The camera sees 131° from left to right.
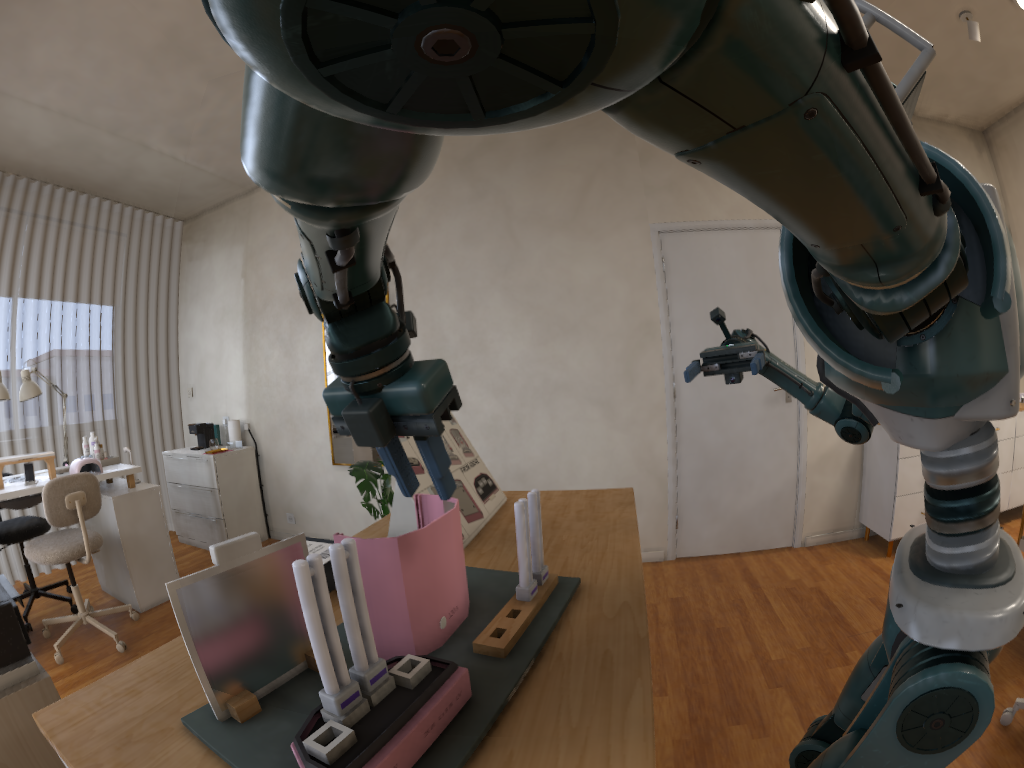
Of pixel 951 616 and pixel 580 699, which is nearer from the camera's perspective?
pixel 951 616

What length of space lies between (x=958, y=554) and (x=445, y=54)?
0.547 metres

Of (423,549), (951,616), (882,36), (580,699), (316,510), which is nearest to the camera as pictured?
(951,616)

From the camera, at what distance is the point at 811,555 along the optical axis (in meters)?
2.158

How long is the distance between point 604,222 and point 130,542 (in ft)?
11.022

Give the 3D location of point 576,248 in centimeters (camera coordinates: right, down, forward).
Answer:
(38.5, -81.0, 258.4)

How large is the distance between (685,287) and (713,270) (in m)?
0.208

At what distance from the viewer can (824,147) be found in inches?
3.43

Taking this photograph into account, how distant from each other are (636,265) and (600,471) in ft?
4.051

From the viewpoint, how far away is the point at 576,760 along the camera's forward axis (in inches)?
11.37

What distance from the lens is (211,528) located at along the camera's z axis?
9.100 ft

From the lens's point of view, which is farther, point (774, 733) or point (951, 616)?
point (774, 733)

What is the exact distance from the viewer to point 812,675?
1.172 meters

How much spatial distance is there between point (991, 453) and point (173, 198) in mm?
4616

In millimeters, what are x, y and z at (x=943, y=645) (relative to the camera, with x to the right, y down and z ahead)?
(378, 229, 212)

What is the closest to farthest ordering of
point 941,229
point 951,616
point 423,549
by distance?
point 941,229 < point 951,616 < point 423,549

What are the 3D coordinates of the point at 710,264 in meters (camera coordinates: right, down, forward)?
(1.175, -0.707, 2.419)

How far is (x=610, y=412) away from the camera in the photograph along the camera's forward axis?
2571 mm

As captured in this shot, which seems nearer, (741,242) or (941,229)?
(941,229)

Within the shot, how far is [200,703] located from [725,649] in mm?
1871

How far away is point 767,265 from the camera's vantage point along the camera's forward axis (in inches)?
91.92

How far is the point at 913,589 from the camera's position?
0.284m

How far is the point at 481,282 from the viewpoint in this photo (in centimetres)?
272.4
